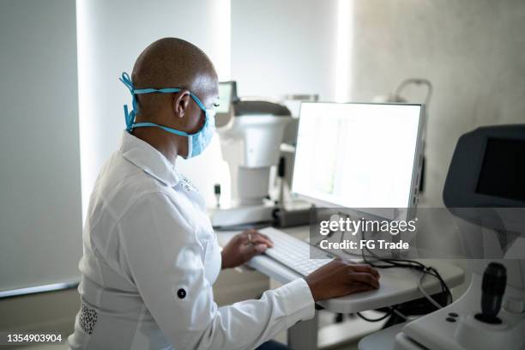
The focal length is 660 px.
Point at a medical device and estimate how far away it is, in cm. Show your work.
Pixel: (248, 155)
Edges: (244, 224), (251, 100)
Size in the image = √((251 − 244)² + (224 − 100)²) = 124 px
True size ≈ 47.7 cm
Distance = focal length × true size ÷ size in the image = 660 × 47.7 ÷ 124 = 253.9 cm
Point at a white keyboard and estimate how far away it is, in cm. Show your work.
Pixel: (293, 252)
Edges: (259, 231), (319, 267)
Size in the image = √((319 − 259)² + (267 − 231)²) = 70 px
True size ≈ 22.1 cm
Distance = focal length × true size ÷ size in the image = 660 × 22.1 ÷ 70 = 208.4 cm
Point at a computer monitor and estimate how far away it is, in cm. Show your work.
Pixel: (359, 153)
Edges: (295, 157), (419, 152)
Size in the image = √((419 − 295)² + (157 − 152)²) = 124 px
True size ≈ 38.2 cm
Distance = focal length × true size ÷ size in the image = 660 × 38.2 ÷ 124 = 203.3 cm
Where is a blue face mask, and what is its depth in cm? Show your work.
Pixel: (192, 138)
Edges: (119, 79), (211, 138)
Size in the image = √((211 − 119)² + (138 − 79)²) = 109 px
True size ≈ 30.0 cm
Distance = focal length × true size ÷ size in the image = 660 × 30.0 ÷ 109 = 181.7 cm
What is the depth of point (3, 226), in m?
2.532
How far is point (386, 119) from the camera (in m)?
1.970
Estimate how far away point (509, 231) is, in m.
1.572
